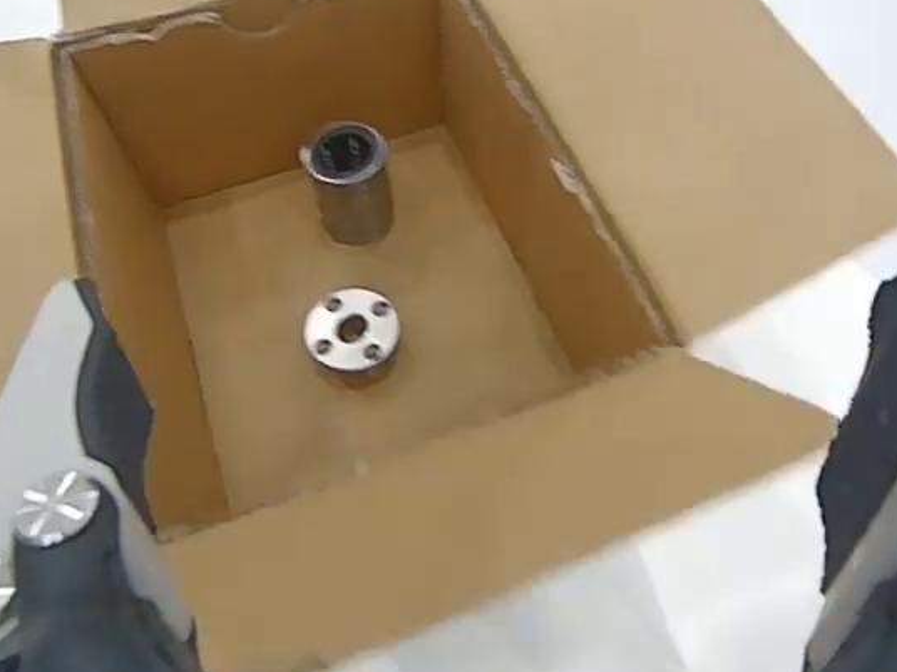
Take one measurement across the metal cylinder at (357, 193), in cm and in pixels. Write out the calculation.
Real size: about 8.3 cm
Opposite edges: (333, 124), (375, 242)
Apparent size = sqrt((375 - 333)^2 + (242 - 124)^2) = 125 px
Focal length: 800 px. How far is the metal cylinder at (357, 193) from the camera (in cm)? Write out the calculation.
Depth = focal length * real size / apparent size = 800 * 8.3 / 125 = 53.1 cm
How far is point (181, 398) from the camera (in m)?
0.446
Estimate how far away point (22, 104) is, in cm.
41.2
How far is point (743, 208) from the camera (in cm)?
35.0
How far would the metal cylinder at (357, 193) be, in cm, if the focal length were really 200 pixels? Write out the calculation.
Depth = focal length * real size / apparent size = 200 * 8.3 / 125 = 13.3 cm
